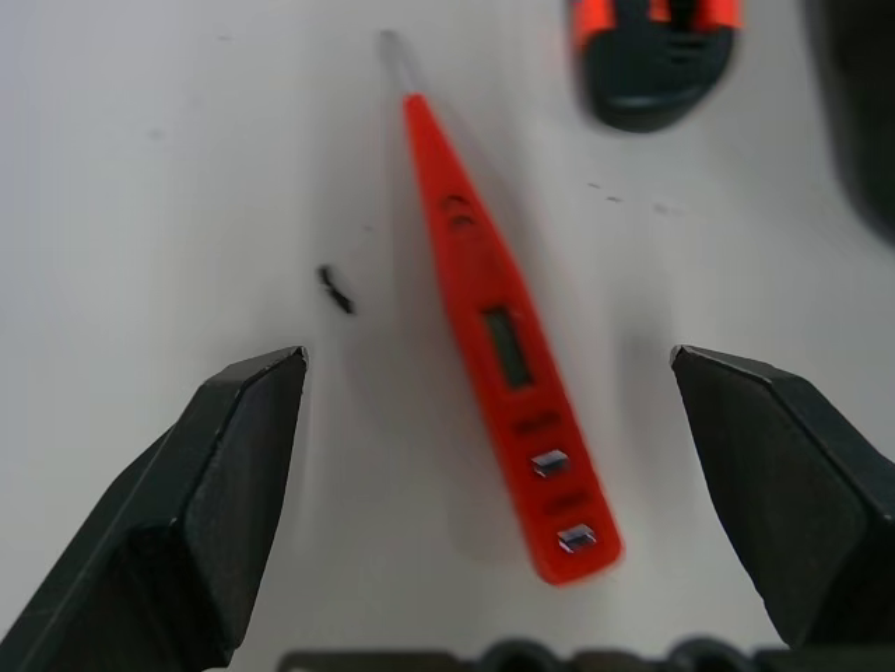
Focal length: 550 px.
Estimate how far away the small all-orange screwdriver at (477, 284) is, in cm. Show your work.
Physical size ≈ 12.0 cm
Endpoints: (384, 35), (585, 574)
Apparent size = √((585 − 384)² + (574 − 35)²) = 575 px
Depth = focal length × physical size / apparent size = 550 × 12.0 / 575 = 11.5 cm
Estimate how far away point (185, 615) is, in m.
0.06
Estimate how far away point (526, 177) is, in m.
0.12
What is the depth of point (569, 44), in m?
0.13
